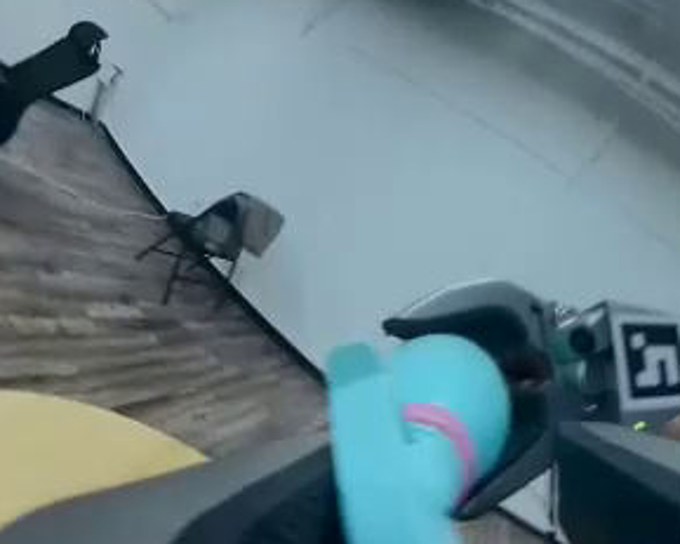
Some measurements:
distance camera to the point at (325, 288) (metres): 2.71
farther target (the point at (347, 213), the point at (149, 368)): point at (347, 213)
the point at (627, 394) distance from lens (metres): 0.16
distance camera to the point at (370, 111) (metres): 2.67
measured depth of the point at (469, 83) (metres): 2.37
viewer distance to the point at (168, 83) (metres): 3.71
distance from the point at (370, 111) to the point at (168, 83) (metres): 2.51
